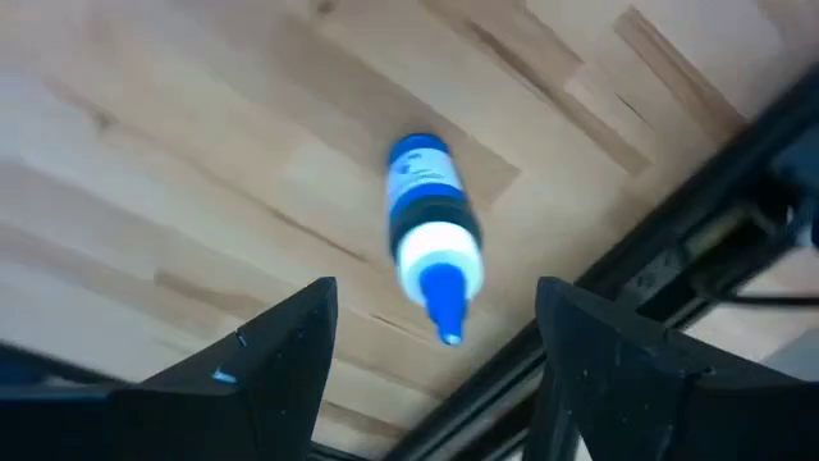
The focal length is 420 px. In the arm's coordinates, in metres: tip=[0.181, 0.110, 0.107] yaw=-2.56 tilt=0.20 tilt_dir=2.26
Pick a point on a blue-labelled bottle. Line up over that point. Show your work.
Blue-labelled bottle: pixel (433, 223)
Going straight down, the gripper lands at: (437, 230)
Gap right in the picture ≈ -0.002 m
Gap up in the picture ≈ 0.001 m
Picture right, in the arm's axes = (cos(yaw), sin(yaw)) = (cos(-2.56), sin(-2.56)) = (-0.836, -0.549)
Picture up, in the arm's axes = (-sin(yaw), cos(yaw)) = (0.549, -0.836)
Move = gap right × picture right + gap up × picture up = -0.002 × (-0.836, -0.549) + 0.001 × (0.549, -0.836) = (0.002, 0.000) m
Goal = tip + move = (0.181, 0.110) + (0.002, 0.000) = (0.183, 0.110) m
Length of the move = √(0.002² + 0.000²) = 0.002 m
Lined up before the move (within 0.02 m)? 0.002 < 0.02, so yes
